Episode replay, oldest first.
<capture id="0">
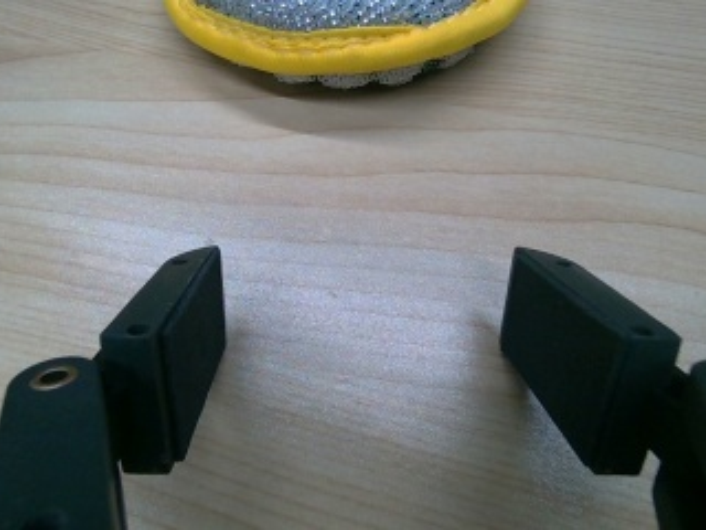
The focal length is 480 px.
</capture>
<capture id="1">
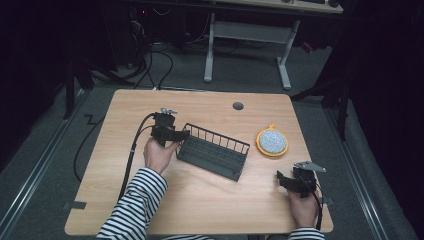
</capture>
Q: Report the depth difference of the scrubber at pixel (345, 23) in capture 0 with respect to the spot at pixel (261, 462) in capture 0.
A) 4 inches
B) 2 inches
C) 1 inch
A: C)
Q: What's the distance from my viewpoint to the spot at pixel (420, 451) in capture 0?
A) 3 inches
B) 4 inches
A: B)
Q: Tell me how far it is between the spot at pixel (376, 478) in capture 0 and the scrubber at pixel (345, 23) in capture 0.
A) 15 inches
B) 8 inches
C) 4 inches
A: C)
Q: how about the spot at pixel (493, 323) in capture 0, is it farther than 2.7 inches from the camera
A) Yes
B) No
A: A)
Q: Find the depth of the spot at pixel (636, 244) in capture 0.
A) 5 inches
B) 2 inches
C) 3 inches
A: A)
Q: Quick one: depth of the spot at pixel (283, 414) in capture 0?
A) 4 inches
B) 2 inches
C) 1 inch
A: A)
